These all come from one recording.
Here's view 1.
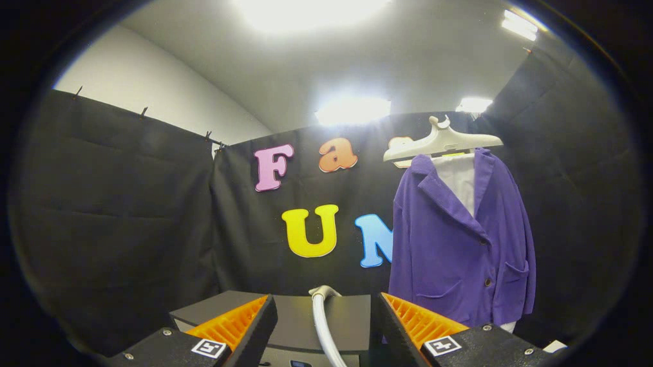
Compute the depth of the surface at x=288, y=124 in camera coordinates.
10.9 feet
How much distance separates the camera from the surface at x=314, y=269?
3.3 feet
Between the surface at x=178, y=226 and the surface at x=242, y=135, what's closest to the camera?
The surface at x=178, y=226
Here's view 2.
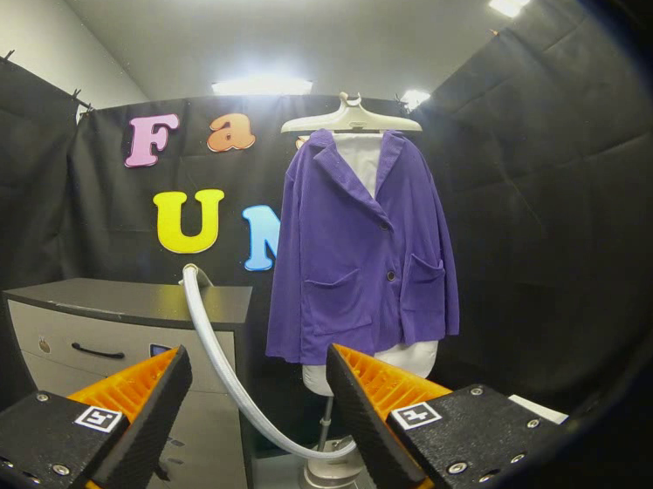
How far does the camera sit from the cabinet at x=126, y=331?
1.1 feet
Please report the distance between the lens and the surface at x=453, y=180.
3.8 feet
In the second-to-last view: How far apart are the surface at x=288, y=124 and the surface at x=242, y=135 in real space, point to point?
3.3 feet
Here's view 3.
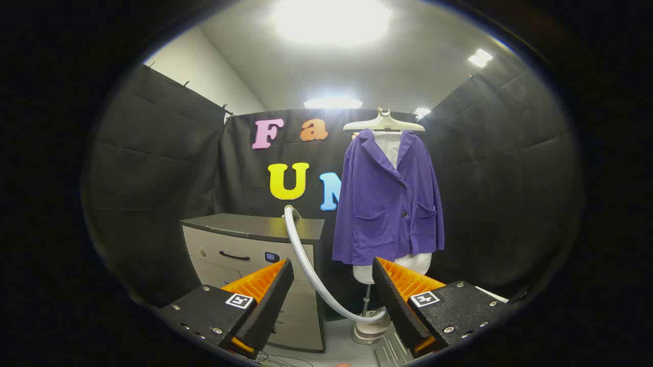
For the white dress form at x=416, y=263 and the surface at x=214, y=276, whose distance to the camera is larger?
The white dress form at x=416, y=263
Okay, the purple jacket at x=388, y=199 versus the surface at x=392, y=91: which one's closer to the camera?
The purple jacket at x=388, y=199
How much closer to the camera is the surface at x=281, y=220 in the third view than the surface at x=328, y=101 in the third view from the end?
7.1 feet
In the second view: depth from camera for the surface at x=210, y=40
5.9 feet
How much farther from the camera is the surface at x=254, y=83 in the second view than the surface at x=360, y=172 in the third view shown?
6.7 feet
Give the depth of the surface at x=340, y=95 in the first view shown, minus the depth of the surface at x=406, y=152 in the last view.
6.9 feet
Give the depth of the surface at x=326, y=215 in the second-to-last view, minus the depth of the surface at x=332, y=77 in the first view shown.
-5.5 feet
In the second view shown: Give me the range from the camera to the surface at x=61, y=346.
1.0 feet
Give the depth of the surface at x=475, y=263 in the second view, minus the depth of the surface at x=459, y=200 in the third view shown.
0.6 feet
